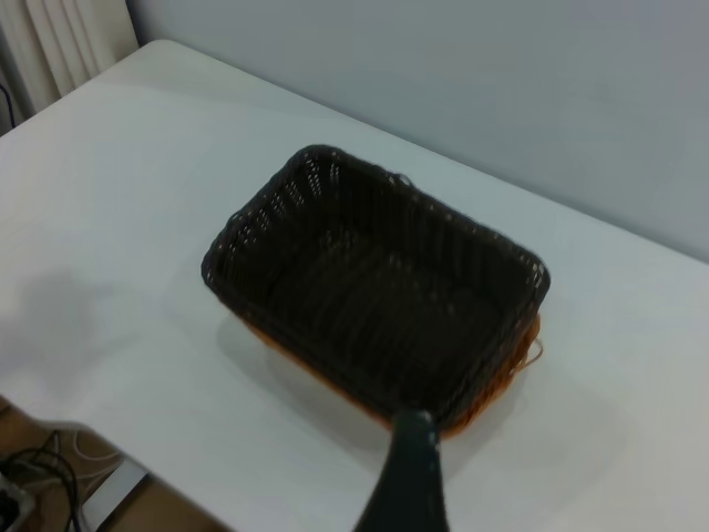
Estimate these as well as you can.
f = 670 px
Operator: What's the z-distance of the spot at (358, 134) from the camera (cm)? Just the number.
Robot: 95.6
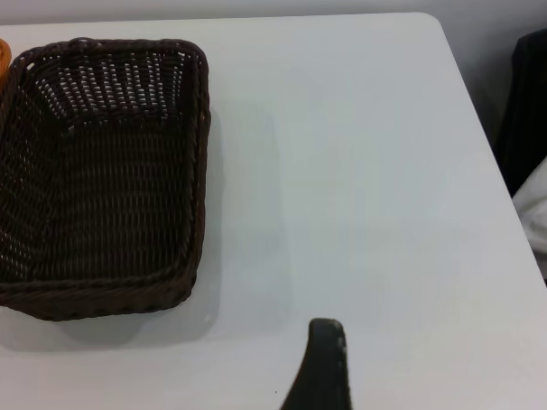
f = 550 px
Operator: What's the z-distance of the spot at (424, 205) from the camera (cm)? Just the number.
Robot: 57.2
